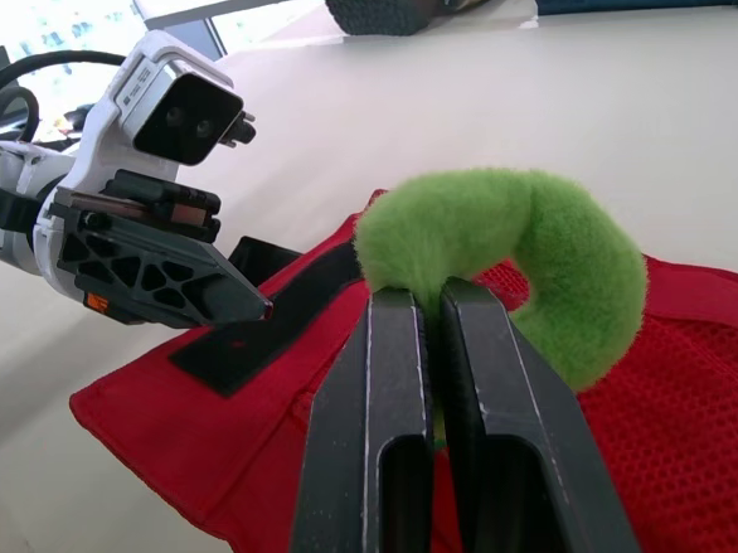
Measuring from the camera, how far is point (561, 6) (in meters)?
0.453

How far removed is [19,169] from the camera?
0.221 meters

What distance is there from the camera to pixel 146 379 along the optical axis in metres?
0.157

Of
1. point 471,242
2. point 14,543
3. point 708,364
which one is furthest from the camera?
point 14,543

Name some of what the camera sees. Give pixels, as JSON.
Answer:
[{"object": "fuzzy green ring", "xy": [520, 243]}]

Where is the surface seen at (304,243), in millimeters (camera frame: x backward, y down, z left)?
(-294, -20, 39)

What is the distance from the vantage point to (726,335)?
0.518ft

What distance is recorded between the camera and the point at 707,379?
0.148m

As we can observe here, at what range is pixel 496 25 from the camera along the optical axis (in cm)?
48.6

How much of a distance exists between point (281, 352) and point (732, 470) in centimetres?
13.7

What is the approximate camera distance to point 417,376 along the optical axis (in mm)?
66

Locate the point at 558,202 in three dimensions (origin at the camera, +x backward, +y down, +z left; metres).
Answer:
(-0.102, -0.016, -0.040)

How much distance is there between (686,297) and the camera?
171 mm

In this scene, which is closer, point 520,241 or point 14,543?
point 520,241

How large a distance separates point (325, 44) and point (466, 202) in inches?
24.07

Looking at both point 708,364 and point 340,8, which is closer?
point 708,364

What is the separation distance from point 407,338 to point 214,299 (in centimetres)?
11.1

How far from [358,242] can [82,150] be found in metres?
0.171
